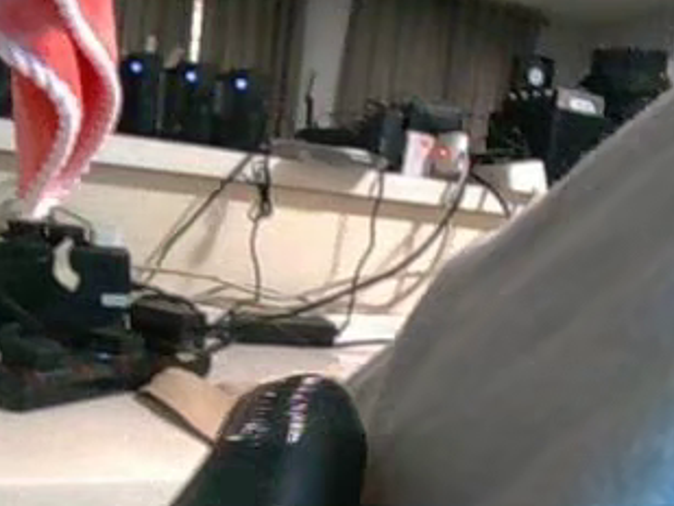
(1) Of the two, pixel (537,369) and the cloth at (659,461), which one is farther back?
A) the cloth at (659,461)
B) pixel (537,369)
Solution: B) pixel (537,369)
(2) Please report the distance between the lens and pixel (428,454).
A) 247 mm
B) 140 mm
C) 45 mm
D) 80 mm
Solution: D) 80 mm
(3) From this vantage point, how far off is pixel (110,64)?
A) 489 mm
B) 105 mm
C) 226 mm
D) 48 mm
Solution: A) 489 mm
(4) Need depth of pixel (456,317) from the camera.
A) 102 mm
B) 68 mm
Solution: A) 102 mm
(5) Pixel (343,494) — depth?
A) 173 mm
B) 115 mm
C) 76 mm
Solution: C) 76 mm
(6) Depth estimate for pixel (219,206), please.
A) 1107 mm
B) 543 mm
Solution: A) 1107 mm
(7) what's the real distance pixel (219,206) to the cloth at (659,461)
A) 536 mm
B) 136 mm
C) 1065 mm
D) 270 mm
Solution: C) 1065 mm
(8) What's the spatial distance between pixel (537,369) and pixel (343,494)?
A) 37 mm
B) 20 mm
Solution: B) 20 mm
